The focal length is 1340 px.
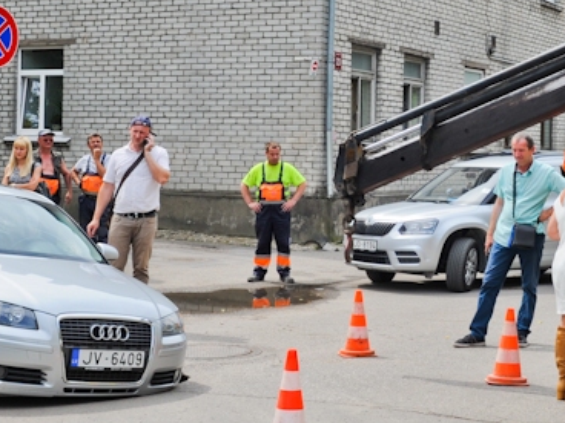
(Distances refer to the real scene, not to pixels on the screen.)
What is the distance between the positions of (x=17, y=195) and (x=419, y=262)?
6.53 metres

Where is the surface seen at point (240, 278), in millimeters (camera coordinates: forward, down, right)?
(16624, 811, -500)

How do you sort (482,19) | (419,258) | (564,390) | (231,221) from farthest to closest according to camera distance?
(482,19) > (231,221) > (419,258) > (564,390)

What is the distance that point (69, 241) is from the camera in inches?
391

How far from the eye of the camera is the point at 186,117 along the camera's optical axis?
2193cm

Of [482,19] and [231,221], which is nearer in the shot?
[231,221]

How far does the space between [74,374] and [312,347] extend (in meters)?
2.97

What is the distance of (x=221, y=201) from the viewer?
847 inches

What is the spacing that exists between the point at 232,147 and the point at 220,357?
11.3 meters

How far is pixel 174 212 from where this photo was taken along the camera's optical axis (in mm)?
22017

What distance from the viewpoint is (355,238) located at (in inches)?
635

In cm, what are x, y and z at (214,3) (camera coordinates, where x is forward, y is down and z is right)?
(2162, -333, -108)

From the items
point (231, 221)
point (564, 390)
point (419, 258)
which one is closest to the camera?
point (564, 390)

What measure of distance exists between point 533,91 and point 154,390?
8.05m

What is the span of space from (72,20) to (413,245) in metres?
9.64

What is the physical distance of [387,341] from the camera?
11517 millimetres

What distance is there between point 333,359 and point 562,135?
67.9ft

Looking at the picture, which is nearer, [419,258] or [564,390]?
[564,390]

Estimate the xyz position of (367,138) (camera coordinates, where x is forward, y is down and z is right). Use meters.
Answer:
(17.34, -0.94, 1.10)

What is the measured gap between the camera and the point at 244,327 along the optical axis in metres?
12.4

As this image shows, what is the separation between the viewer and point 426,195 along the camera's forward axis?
55.2 ft

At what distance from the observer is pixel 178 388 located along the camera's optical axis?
906 centimetres

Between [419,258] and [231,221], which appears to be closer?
[419,258]
